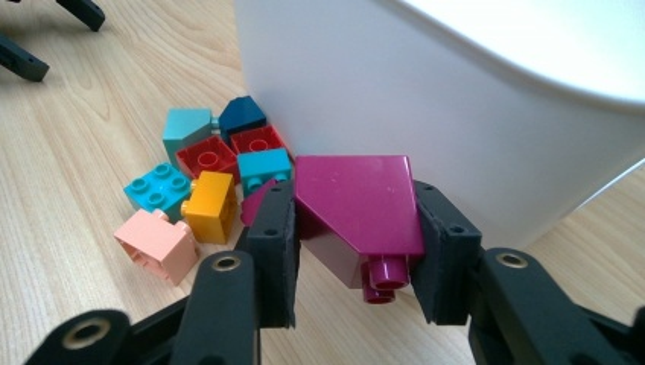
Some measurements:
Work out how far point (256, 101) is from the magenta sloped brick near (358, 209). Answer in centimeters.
Roughly 19.0cm in a straight line.
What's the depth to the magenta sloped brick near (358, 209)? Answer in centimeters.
Somewhere near 8.8cm.
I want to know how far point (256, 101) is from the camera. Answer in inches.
Close to 10.0in.
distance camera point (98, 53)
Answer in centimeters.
Depth: 31.9cm.
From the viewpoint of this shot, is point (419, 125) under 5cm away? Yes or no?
No
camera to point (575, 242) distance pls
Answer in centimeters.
Looks like 23.2cm.
